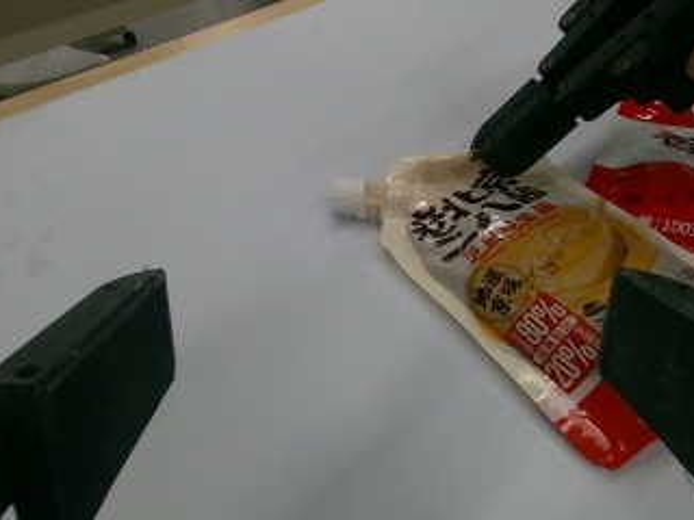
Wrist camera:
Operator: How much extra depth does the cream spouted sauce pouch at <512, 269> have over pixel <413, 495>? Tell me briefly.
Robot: Looks like 0.036 m.
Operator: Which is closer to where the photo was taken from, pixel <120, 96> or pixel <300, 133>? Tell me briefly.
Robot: That's pixel <300, 133>.
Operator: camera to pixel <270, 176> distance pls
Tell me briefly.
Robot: 0.270 m from the camera.
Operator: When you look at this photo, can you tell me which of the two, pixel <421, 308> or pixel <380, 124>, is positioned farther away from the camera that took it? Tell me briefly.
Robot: Pixel <380, 124> is deeper.
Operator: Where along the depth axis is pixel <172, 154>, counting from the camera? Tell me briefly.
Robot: Depth: 0.292 m.
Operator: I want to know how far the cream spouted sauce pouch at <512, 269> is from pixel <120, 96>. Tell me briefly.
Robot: Around 0.314 m.
